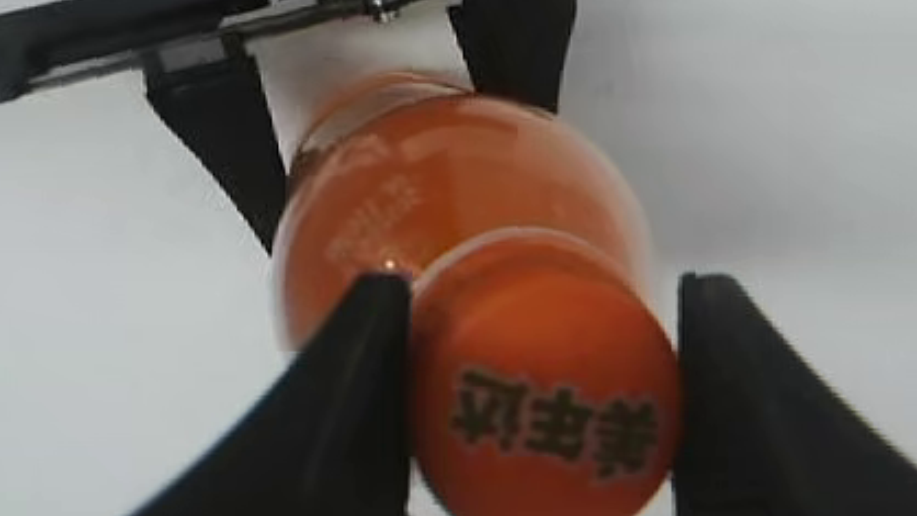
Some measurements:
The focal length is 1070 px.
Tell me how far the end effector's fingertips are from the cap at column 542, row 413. approx. 0.014 metres
